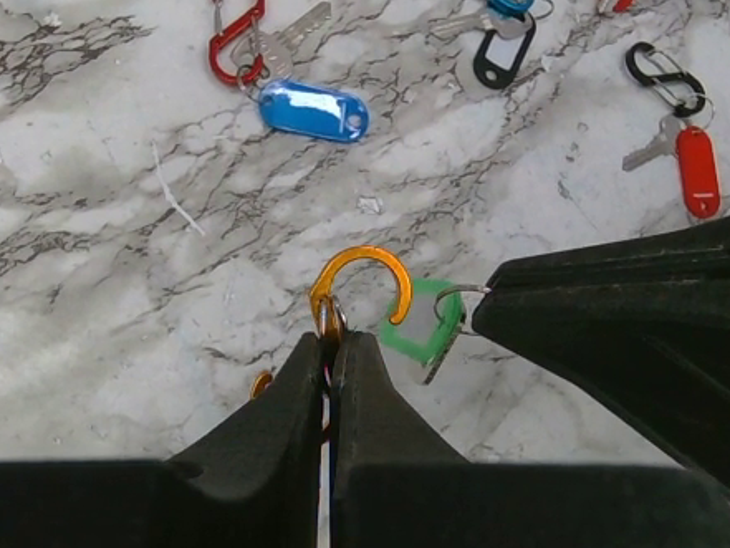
Q1. Width of the blue key at pixel column 313, row 113 please.
a. 11 mm
b. 3 mm
c. 22 mm
d. 6 mm
A1. c. 22 mm

Q2. Give an estimate of the overall length of the blue key at pixel column 313, row 113.
a. 49 mm
b. 76 mm
A2. a. 49 mm

Q3. Need depth of the blue key at pixel column 313, row 113 from the camera.
a. 180 mm
b. 278 mm
A3. b. 278 mm

Q4. I'd like the distance from the camera to the red key at pixel column 696, row 168.
a. 504 mm
b. 1120 mm
c. 751 mm
d. 338 mm
A4. d. 338 mm

Q5. What's the z-distance of the red clip from the camera?
a. 271 mm
b. 132 mm
c. 557 mm
A5. a. 271 mm

